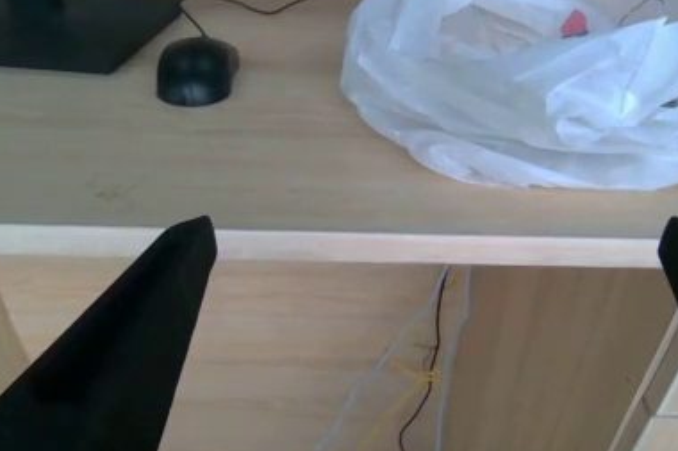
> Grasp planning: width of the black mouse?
approximately 5.3 centimetres
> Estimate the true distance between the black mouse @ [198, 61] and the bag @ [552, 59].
approximately 26.6 centimetres
